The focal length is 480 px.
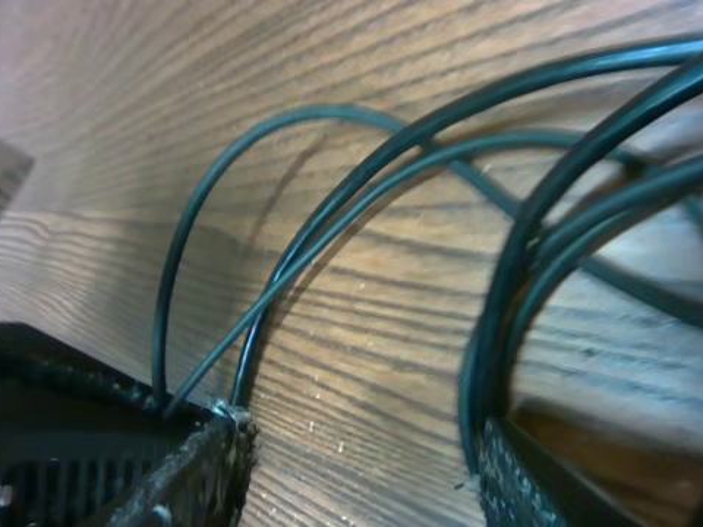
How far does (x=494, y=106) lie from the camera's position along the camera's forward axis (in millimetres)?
115

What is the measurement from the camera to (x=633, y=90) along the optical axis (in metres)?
0.095

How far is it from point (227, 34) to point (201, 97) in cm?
2.8

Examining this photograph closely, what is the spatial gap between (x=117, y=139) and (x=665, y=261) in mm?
255

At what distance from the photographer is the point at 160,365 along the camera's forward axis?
0.604 feet

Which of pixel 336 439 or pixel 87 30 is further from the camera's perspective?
pixel 87 30

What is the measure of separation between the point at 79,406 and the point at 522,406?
0.387ft

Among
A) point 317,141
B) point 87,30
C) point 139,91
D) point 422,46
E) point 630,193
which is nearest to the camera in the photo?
point 630,193

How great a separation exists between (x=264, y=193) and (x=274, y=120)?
26 millimetres

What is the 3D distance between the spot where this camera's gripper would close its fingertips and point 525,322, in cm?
4.2

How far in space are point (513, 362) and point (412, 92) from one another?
7.7 cm

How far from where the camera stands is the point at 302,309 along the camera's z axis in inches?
6.01

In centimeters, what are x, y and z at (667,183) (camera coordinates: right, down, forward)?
(5.9, -1.5, 8.5)

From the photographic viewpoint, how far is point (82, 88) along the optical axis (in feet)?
0.960

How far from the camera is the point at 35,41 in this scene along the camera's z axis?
0.362 metres

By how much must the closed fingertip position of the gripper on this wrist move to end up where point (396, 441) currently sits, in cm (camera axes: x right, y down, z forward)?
(0.8, 1.3, 3.1)

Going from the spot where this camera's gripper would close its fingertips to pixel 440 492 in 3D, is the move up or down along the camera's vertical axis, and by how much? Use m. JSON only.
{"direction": "down", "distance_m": 0.022}

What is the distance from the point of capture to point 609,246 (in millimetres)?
96

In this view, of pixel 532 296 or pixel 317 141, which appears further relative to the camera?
pixel 317 141

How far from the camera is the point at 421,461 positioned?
0.395 ft

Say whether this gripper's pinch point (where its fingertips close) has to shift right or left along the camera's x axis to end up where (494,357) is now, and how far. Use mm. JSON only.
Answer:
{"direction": "right", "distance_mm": 29}

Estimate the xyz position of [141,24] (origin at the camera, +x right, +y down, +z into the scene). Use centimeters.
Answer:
(-10.8, -12.3, 24.7)

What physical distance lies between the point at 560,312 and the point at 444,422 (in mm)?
40

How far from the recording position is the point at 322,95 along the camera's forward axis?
0.155 meters

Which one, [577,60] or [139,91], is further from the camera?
[139,91]

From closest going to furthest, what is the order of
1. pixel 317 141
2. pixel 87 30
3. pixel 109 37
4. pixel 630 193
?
pixel 630 193, pixel 317 141, pixel 109 37, pixel 87 30

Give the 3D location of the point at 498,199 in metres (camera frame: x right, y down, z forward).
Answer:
(0.035, -0.015, 0.111)
